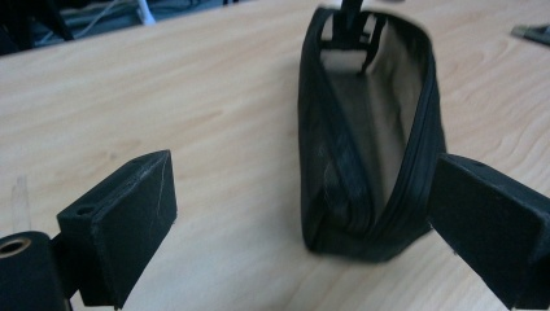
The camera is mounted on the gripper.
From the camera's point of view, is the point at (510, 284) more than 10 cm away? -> nope
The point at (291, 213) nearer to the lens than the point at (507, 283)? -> nope
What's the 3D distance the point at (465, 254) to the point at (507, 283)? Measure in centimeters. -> 1.3 cm
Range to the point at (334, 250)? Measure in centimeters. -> 16.9 cm
